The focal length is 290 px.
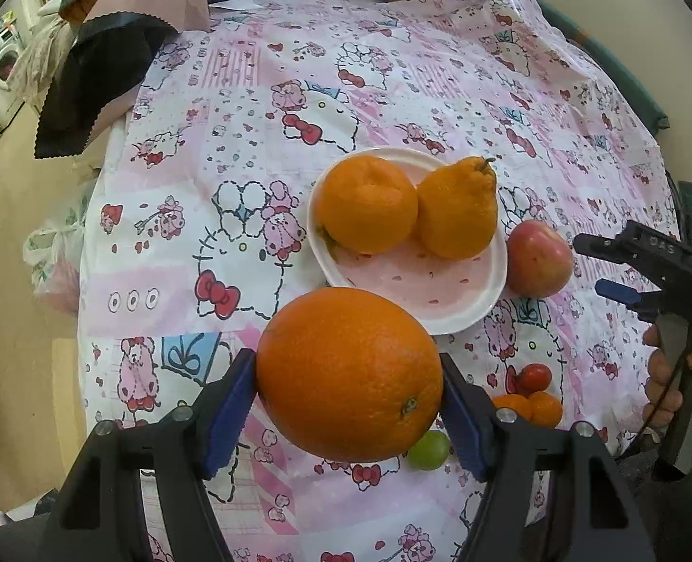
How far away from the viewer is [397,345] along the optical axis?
88mm

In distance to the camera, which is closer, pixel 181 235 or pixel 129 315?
pixel 129 315

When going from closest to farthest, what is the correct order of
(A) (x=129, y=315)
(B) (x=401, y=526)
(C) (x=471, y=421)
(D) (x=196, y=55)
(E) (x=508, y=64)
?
(C) (x=471, y=421), (B) (x=401, y=526), (A) (x=129, y=315), (D) (x=196, y=55), (E) (x=508, y=64)

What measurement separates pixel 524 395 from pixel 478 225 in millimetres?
171

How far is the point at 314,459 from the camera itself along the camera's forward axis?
0.187 metres

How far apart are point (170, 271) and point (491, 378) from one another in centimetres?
30.4

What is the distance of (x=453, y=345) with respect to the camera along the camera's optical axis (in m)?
0.246

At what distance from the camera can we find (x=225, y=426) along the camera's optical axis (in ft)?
0.248

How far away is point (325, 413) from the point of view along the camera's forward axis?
80 mm

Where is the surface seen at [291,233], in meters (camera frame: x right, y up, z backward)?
(-0.047, 0.042, -0.251)

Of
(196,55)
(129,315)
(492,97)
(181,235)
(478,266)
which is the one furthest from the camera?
(492,97)

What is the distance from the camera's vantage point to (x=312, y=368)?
85mm

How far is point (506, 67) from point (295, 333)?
29.98 inches

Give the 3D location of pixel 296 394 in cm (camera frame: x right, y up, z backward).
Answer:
(-1.5, -3.5, -8.5)

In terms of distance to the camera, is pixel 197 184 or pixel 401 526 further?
pixel 197 184

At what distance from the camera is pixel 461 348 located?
9.70 inches

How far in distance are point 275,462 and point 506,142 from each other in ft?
1.570

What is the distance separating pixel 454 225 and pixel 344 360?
0.179 m

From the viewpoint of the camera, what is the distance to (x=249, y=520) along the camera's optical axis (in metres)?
0.160

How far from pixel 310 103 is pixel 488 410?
0.364 m

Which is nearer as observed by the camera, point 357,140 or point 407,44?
point 357,140

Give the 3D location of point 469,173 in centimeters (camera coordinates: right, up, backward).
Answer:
(9.7, 8.4, -20.4)

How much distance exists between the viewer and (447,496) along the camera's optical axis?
0.188m
